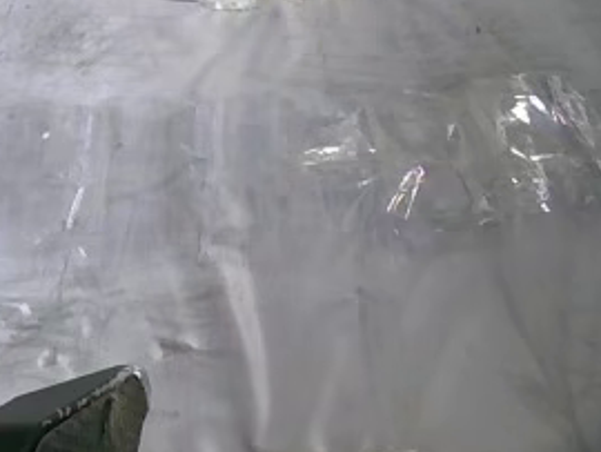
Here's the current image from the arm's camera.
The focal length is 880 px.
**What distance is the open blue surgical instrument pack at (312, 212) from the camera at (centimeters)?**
12.9cm

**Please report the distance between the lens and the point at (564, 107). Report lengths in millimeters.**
147mm

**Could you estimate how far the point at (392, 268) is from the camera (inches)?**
4.7in

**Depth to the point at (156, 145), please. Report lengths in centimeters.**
14.1cm

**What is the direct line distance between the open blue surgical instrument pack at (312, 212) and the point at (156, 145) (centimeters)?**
2.8cm

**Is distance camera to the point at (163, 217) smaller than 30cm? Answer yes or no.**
yes

